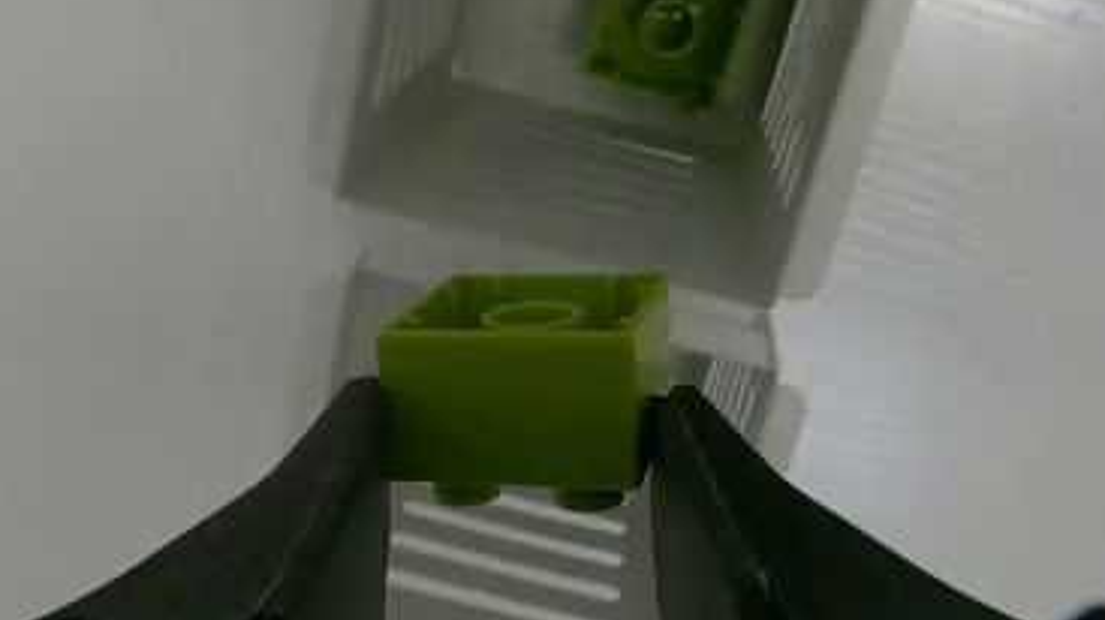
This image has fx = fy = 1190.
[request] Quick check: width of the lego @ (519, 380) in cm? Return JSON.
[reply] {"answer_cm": 3.3}
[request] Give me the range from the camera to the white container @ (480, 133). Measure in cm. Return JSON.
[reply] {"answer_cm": 25.4}
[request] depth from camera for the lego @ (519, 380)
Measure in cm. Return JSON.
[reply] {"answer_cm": 13.5}
